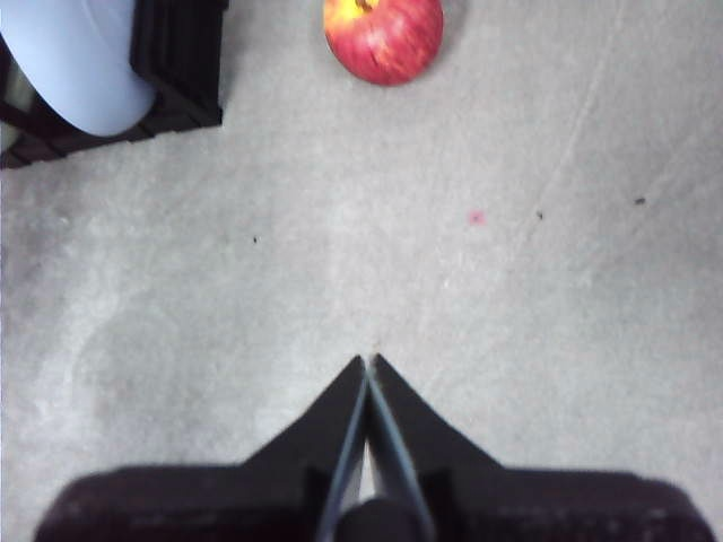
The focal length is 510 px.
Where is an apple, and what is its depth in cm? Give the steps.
Pixel: (385, 40)
Opposite edges: (329, 42), (440, 42)
Size in pixels = 440 - 329 = 111 px
Physical size ~ 6.9 cm
Depth = focal length * physical size / size in pixels = 510 * 6.9 / 111 = 31.7 cm
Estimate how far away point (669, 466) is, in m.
0.262
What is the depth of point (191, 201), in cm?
40.5
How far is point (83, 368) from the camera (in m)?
0.412
